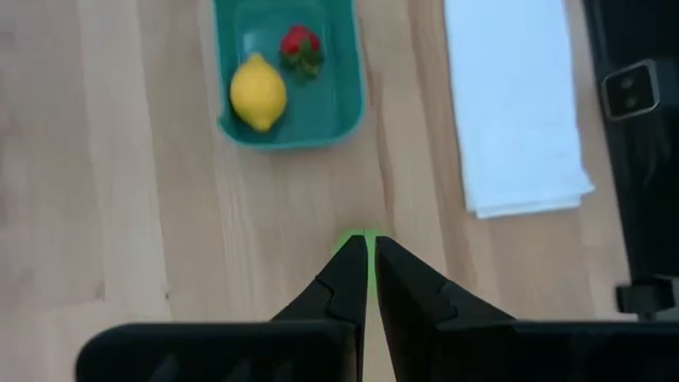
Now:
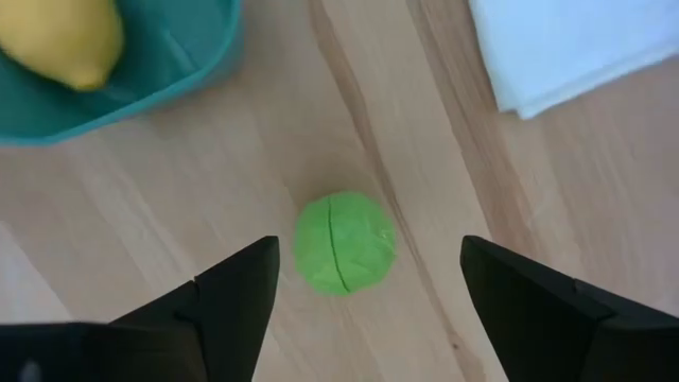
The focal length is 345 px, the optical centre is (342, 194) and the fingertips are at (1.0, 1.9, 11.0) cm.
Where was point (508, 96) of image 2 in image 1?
[472, 202]
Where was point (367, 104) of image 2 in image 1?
[394, 189]
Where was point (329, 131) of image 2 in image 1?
[369, 197]
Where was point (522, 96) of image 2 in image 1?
[479, 204]
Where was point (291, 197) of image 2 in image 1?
[334, 227]
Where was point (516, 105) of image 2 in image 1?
[475, 209]
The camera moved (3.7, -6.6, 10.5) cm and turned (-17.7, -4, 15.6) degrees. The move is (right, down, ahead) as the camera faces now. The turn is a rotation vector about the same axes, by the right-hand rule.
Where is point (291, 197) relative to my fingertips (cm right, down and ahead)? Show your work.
In image 1: (334, 227)
Lens distortion: small
With the camera's turn undone = (334, 227) rotated by (17.7, 4, -15.6) degrees = (353, 118)
Parallax in y = 118 − 197 = -79 px
Pixels from centre = 118 − 194 = -76 px
Depth = (focal length × move down − pixels from centre × move ahead) / parallax = (345 × (-6.6) − (-76) × 10.5) / (-79) = (-2277 − (-798)) / (-79) = -1479 / (-79) = 18.7 cm
Right of the camera = (x − centre x) × depth / focal length = (291 − 342) × 18.7 / 345 = -2.8 cm
Down from the camera = (y − centre y) × depth / focal length = (197 − 194) × 18.7 / 345 = 0.2 cm
Offset = (right, down, depth) − fingertips = (-2.8, 0.2, 18.7) − (1.0, 1.9, 11.0) = (-3.8, -1.7, 7.7) cm
Between the fingers? no
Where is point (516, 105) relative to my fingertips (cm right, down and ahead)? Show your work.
In image 1: (475, 209)
Lens distortion: small
With the camera's turn undone = (475, 209) rotated by (17.7, 4, -15.6) degrees = (495, 56)
Parallax in y = 56 − 105 = -49 px
Pixels from centre = 56 − 194 = -138 px
Depth = (focal length × move down − pixels from centre × move ahead) / parallax = (345 × (-6.6) − (-138) × 10.5) / (-49) = (-2277 − (-1449)) / (-49) = -828 / (-49) = 16.9 cm
Right of the camera = (x − centre x) × depth / focal length = (516 − 342) × 16.9 / 345 = 8.5 cm
Down from the camera = (y − centre y) × depth / focal length = (105 − 194) × 16.9 / 345 = -4.4 cm
Offset = (right, down, depth) − fingertips = (8.5, -4.4, 16.9) − (1.0, 1.9, 11.0) = (7.5, -6.3, 5.9) cm
Between the fingers? no
